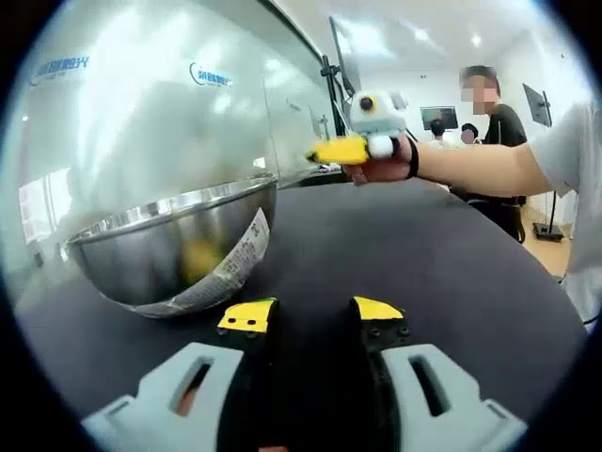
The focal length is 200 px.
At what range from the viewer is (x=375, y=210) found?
0.338 metres

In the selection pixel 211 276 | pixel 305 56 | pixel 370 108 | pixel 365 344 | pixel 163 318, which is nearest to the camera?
pixel 365 344

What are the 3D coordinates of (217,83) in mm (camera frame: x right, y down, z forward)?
(-379, -574, 635)

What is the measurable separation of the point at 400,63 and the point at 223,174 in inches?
146.45

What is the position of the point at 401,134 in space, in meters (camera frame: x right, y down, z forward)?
(0.135, -0.122, 0.244)

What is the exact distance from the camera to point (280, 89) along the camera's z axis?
1.148m

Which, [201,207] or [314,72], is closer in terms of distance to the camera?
[201,207]

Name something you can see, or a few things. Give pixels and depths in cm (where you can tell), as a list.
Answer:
- black table (423, 273): 13.8 cm
- frosted glass wall (141, 114)
- shiny steel bowl (178, 250): 7.7 cm

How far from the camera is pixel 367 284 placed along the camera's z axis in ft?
0.467

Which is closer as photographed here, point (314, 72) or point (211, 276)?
point (211, 276)

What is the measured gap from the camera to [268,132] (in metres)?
1.064

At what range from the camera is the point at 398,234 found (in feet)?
0.724

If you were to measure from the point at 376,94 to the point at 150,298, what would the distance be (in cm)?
31.9

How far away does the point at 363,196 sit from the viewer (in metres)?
0.475

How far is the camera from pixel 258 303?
3.76 inches

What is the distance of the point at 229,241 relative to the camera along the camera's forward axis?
99mm

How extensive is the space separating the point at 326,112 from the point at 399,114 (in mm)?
2358

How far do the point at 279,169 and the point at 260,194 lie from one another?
1.147 metres
